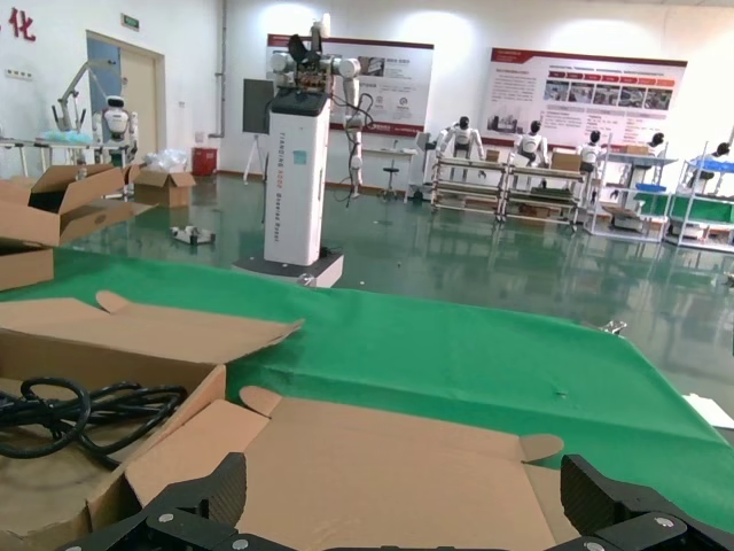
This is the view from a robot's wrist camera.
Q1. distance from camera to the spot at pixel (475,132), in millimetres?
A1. about 6338 millimetres

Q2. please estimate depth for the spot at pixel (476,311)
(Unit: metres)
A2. about 0.749 metres

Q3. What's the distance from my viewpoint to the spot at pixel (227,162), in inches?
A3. about 288.9 inches

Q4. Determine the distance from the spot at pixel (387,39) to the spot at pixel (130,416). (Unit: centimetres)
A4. about 702.8 centimetres

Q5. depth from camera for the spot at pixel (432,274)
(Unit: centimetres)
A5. about 378.5 centimetres

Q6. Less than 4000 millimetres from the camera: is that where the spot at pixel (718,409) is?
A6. yes

